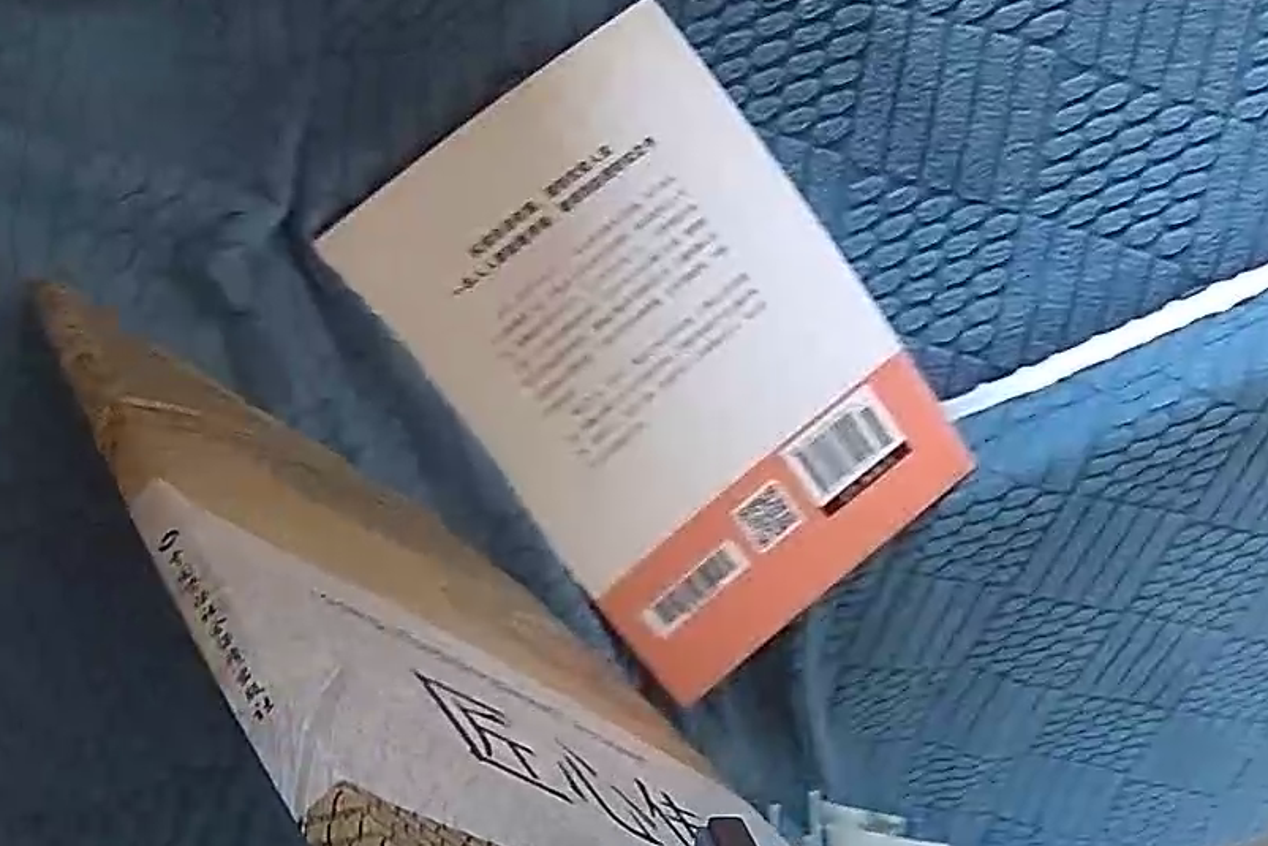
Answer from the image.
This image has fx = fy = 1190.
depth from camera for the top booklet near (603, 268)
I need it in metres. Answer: about 0.389 m
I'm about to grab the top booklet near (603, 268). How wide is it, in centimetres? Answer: about 14.1 cm
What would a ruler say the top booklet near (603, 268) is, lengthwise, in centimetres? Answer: about 21.0 cm
